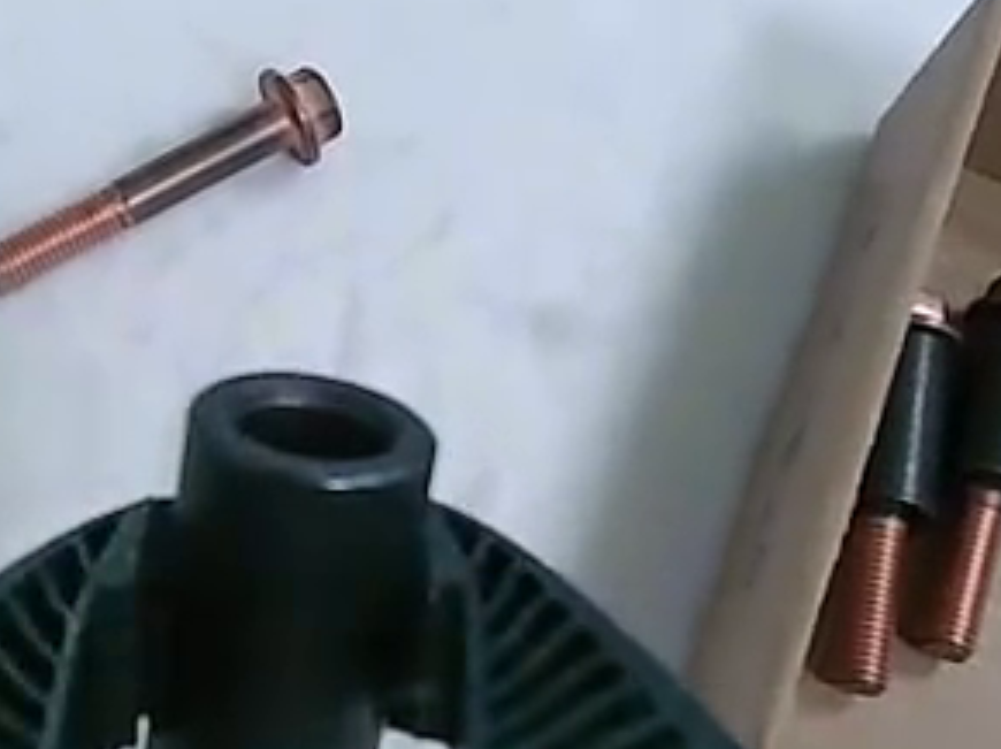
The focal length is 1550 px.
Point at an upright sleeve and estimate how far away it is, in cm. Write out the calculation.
Position in the image: (295, 716)
Opposite edges: (155, 613), (422, 651)
Apparent span = √((422 − 155)² + (651 − 613)²) = 270 px
Actual span ≈ 2.3 cm
Distance = focal length × actual span ÷ apparent span = 1550 × 2.3 ÷ 270 = 13.2 cm
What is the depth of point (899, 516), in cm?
29.1
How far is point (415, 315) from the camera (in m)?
0.30
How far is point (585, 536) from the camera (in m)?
0.29
